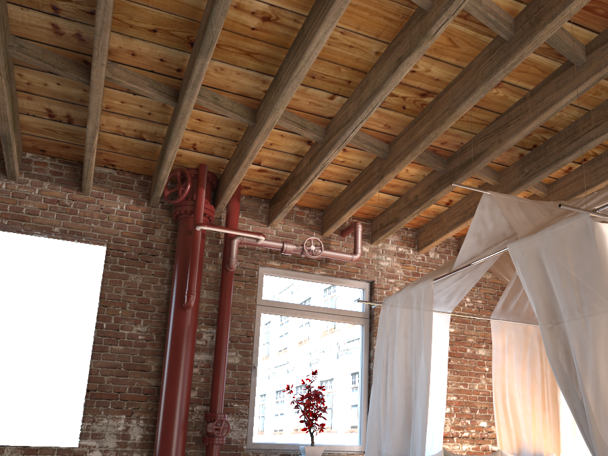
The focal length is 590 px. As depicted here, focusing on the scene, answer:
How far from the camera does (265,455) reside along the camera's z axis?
5.36 metres

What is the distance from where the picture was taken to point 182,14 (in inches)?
152

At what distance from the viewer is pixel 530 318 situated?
5.23 meters

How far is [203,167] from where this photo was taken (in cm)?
555

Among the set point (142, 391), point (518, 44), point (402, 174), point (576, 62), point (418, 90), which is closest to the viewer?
point (518, 44)

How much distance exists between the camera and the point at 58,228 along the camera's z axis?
539cm

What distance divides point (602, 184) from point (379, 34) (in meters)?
2.54

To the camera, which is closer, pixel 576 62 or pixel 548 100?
pixel 576 62

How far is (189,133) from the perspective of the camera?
5.10m

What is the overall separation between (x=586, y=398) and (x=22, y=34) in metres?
4.02

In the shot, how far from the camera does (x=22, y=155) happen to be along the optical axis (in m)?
5.48

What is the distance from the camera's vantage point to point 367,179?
543 cm

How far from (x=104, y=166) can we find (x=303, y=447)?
10.4ft

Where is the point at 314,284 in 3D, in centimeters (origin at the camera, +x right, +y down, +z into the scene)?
(11, 59, 619)

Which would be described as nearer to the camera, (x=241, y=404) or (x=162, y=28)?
(x=162, y=28)

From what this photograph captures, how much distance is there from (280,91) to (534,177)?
2.35m

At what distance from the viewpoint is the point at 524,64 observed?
413cm

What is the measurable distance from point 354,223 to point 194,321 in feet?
6.25

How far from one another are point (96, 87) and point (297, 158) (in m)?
1.85

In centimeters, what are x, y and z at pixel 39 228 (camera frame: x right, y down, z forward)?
(-228, 1, 533)

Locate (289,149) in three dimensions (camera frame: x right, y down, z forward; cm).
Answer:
(-13, -68, 527)

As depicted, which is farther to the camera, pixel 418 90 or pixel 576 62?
pixel 418 90

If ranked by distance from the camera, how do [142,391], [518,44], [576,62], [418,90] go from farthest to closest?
[142,391]
[418,90]
[576,62]
[518,44]
